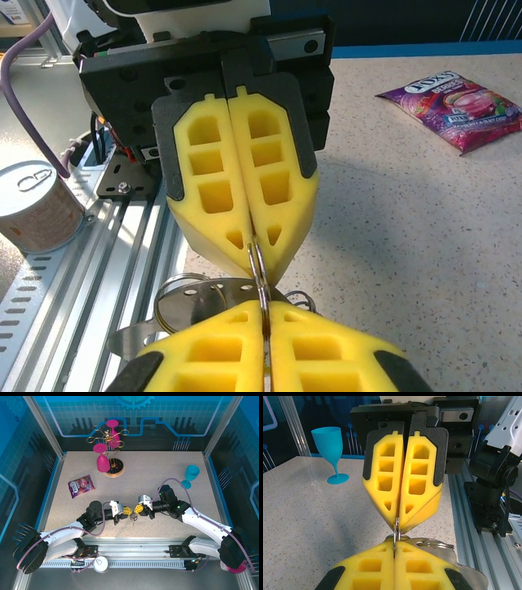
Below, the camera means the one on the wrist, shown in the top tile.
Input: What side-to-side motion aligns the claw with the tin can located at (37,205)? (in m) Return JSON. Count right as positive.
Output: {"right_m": -0.209}
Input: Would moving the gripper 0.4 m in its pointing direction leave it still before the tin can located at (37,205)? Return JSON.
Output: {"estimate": false}
